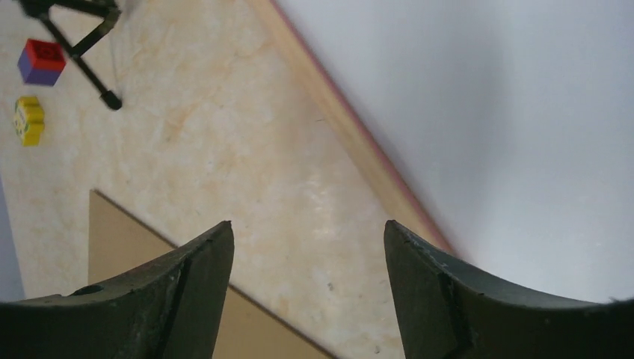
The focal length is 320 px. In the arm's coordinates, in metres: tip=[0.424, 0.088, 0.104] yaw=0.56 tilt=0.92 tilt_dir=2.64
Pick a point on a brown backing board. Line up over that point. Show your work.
Brown backing board: pixel (401, 205)
Going straight down, the gripper lands at: (379, 200)
Gap right in the image ≈ 0.019 m
Gap up in the image ≈ 0.000 m
Image right, in the arm's axes = (cos(yaw), sin(yaw)) = (cos(0.56), sin(0.56)) = (0.847, 0.531)
Image up, in the arm's axes = (-sin(yaw), cos(yaw)) = (-0.531, 0.847)
Move = gap right * image right + gap up * image up = 0.019 * (0.847, 0.531) + 0.000 * (-0.531, 0.847) = (0.016, 0.010) m
New position = tip + move = (0.424, 0.088) + (0.016, 0.010) = (0.440, 0.098) m
Length of the move = sqrt(0.016^2 + 0.010^2) = 0.019 m
Lined up already (within 0.02 m)? 0.019 < 0.02, so yes
